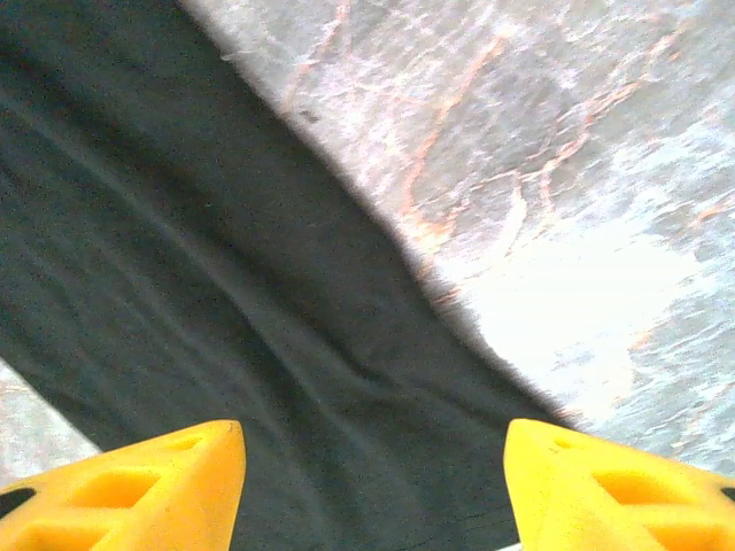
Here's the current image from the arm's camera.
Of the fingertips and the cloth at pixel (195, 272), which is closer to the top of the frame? the cloth at pixel (195, 272)
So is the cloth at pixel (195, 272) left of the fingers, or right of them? left
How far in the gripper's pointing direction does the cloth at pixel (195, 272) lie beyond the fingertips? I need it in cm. 11.6 centimetres
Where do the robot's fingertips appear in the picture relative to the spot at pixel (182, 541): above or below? above
